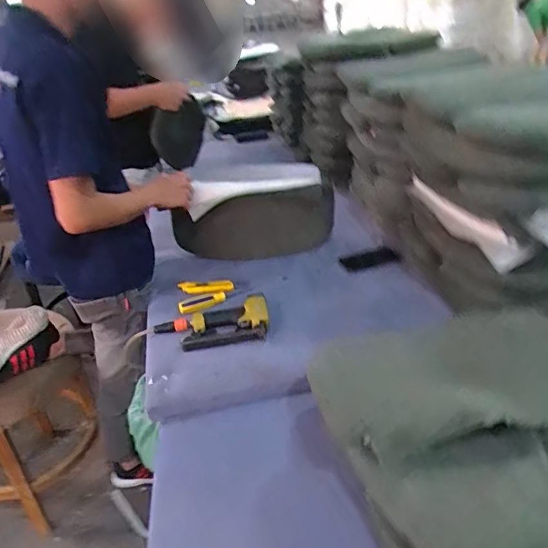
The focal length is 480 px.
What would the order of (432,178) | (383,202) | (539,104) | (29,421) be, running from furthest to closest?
(29,421)
(383,202)
(432,178)
(539,104)

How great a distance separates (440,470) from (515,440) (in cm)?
12.4

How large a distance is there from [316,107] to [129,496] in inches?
61.40

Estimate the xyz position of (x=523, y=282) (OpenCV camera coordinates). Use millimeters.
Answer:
(456, 16, 873)

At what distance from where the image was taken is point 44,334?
1320 millimetres

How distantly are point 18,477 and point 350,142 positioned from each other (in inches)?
60.30

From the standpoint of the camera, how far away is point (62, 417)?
6.248 feet

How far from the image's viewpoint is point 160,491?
2.719 feet

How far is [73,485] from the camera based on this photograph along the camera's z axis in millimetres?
1710

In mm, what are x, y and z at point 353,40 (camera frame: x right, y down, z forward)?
(246, -722, 1476)

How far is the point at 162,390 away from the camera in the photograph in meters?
0.944

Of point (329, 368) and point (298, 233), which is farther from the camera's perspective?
point (298, 233)

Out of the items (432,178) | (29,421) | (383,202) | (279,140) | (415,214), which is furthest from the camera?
(279,140)

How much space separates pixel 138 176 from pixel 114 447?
1030mm

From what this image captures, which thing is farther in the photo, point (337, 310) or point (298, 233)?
point (298, 233)

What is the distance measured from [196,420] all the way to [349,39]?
1225 mm

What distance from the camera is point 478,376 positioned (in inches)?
28.32

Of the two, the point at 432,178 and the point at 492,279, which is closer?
the point at 492,279

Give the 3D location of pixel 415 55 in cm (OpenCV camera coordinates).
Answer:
(44.9, -69.3, 151.7)

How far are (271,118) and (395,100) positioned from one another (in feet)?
4.191

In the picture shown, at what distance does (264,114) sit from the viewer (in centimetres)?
228.5

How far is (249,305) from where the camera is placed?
3.599 feet

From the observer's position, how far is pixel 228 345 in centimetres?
104.3
